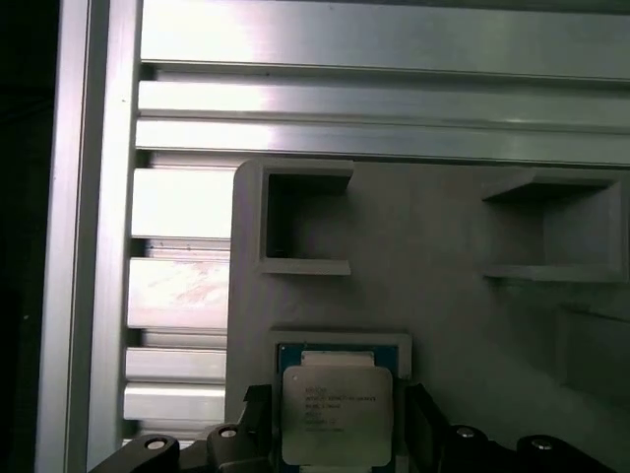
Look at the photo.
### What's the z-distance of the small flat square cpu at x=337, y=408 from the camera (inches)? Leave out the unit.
5.9

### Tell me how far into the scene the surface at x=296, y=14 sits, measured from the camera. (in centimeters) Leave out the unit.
17.8

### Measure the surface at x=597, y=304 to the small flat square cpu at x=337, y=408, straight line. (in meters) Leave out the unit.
0.122

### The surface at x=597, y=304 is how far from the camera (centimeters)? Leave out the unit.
16.9

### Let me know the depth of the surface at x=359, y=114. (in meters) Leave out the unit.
0.177

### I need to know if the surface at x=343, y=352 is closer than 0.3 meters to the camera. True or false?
true

